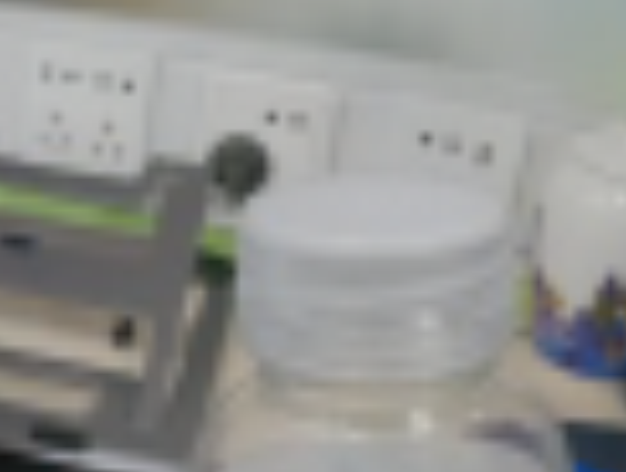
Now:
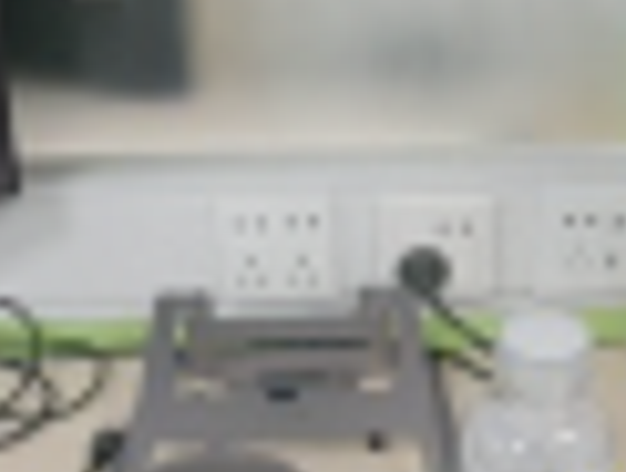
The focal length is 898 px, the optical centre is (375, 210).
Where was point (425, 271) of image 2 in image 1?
[241, 168]
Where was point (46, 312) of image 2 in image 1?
out of view
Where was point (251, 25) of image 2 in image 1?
out of view
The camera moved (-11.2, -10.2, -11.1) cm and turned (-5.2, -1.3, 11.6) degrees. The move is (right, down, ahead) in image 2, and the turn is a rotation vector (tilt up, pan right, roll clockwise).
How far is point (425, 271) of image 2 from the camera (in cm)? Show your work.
In image 1: (241, 168)
Lens distortion: small
Corrected for the turn = (241, 168) rotated by (5.2, 1.3, -11.6) degrees = (247, 113)
Parallax in x = 247 - 425 = -178 px
Pixels from centre = 247 - 375 = -128 px
Depth = (focal length × move right - pixels from centre × move ahead) / parallax = (898 × (-11.2) - (-128) × (-11.1)) / (-178) = (-10057.6 - 1420.8) / (-178) = -11478.4 / (-178) = 64.5 cm
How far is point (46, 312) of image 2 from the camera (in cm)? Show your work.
In image 1: out of view, so can't triangulate
Estimated depth ≈ 67.9 cm
